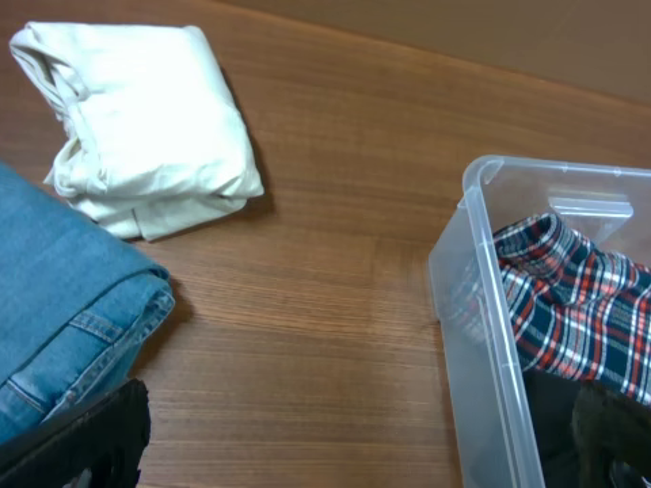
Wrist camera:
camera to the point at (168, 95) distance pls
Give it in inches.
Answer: about 15.3 in
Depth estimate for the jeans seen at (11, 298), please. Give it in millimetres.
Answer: about 314 mm
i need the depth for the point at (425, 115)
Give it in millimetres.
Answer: about 507 mm
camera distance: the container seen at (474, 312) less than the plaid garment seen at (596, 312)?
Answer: yep
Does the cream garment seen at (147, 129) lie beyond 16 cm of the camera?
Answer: yep
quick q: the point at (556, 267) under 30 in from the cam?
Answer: yep
